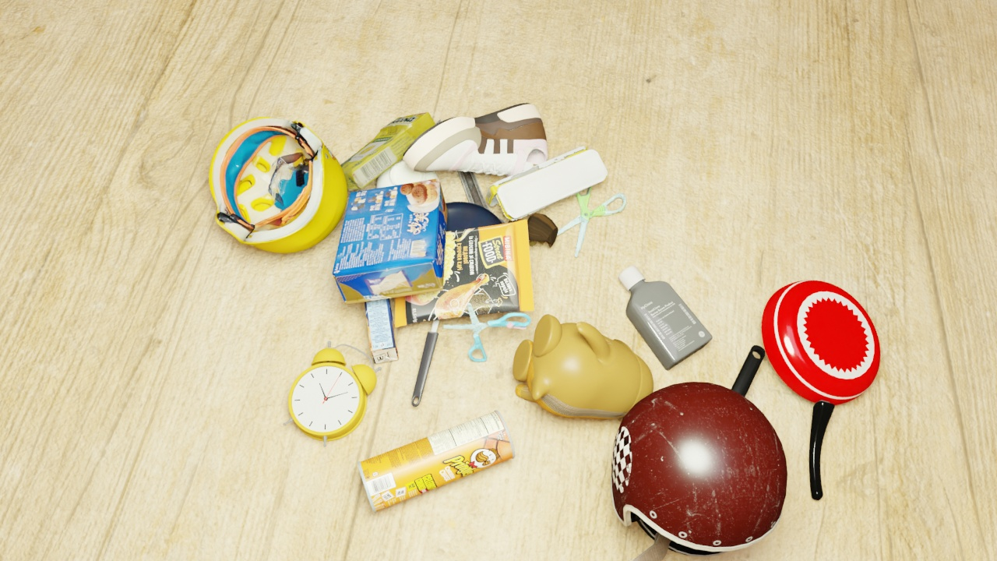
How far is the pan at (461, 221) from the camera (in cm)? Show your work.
Edges: (452, 202), (416, 406)
Actual size across the view: about 33.6 cm
Size in the image = sqrt((452 - 416)^2 + (406 - 202)^2) = 207 px
Focal length: about 710 px
Depth = focal length * actual size / size in the image = 710 * 33.6 / 207 = 115.2 cm
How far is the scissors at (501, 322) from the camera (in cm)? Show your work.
Edges: (471, 360), (527, 314)
Actual size across the view: about 11.3 cm
Size in the image = sqrt((527 - 471)^2 + (360 - 314)^2) = 72 px
Depth = focal length * actual size / size in the image = 710 * 11.3 / 72 = 111.4 cm
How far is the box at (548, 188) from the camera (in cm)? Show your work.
Edges: (492, 205), (602, 159)
Actual size across the view: about 20.9 cm
Size in the image = sqrt((602 - 492)^2 + (205 - 159)^2) = 119 px
Depth = focal length * actual size / size in the image = 710 * 20.9 / 119 = 124.7 cm
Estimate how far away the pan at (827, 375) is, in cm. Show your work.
Edges: (763, 311), (822, 494)
Actual size across the view: about 30.6 cm
Size in the image = sqrt((822 - 763)^2 + (494 - 311)^2) = 192 px
Depth = focal length * actual size / size in the image = 710 * 30.6 / 192 = 113.2 cm
